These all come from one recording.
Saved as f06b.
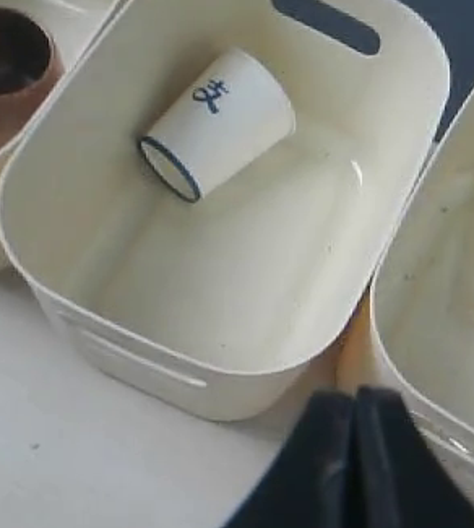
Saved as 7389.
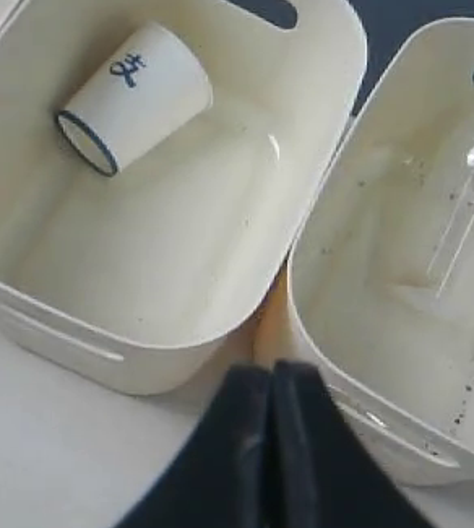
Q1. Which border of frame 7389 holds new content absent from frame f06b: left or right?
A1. right

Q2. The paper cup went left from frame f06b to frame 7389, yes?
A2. yes

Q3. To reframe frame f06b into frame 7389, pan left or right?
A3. right

